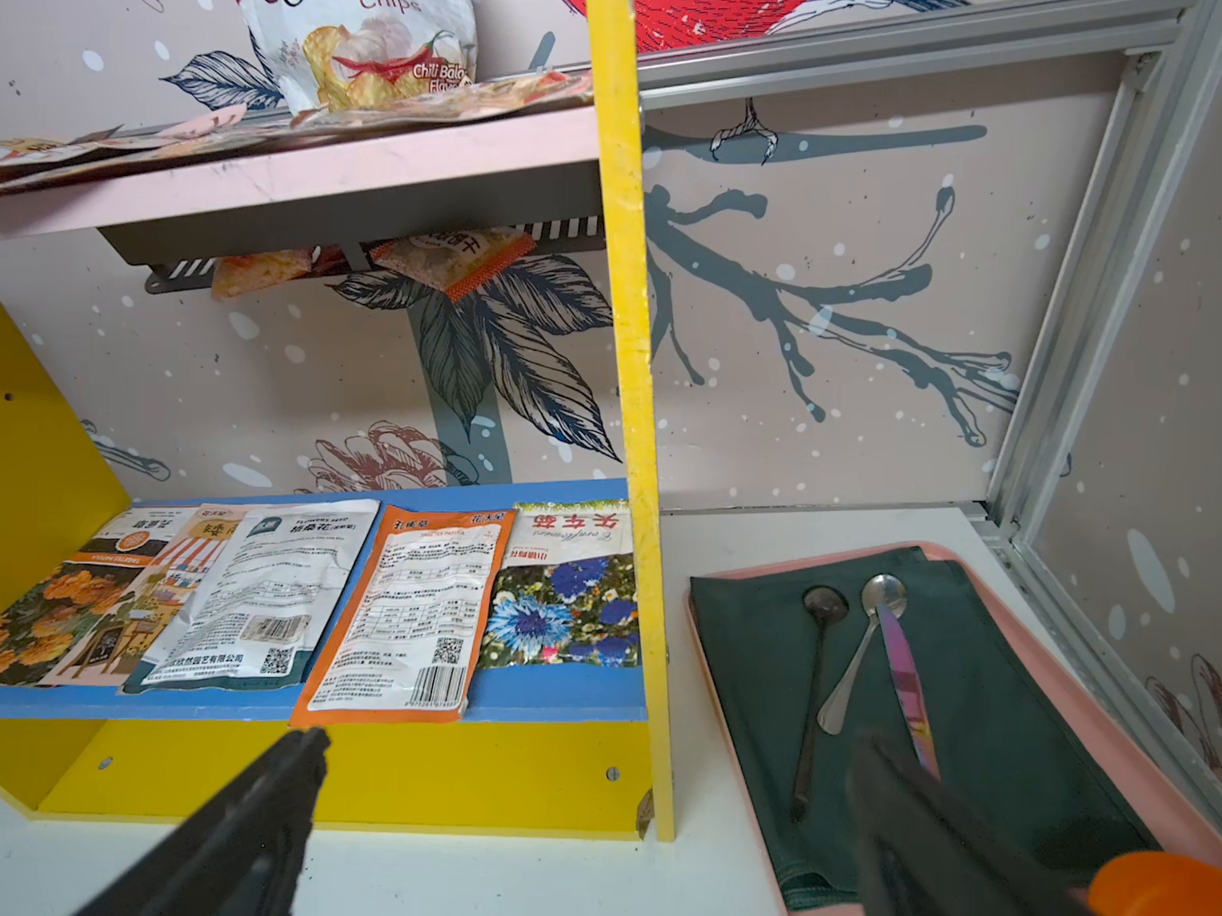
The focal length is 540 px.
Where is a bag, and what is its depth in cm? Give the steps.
Location: (359, 39)
Edge pixels: (254, 44), (475, 44)
Span in the image = 475 - 254 = 221 px
True span ~ 16.3 cm
Distance from the camera = focal length * true span / span in the image = 540 * 16.3 / 221 = 39.8 cm
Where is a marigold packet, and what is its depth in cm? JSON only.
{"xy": [396, 659], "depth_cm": 33.4}
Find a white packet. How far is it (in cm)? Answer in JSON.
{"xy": [258, 612], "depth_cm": 36.5}
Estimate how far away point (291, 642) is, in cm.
34.5
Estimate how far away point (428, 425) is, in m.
0.675
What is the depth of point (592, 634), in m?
0.326
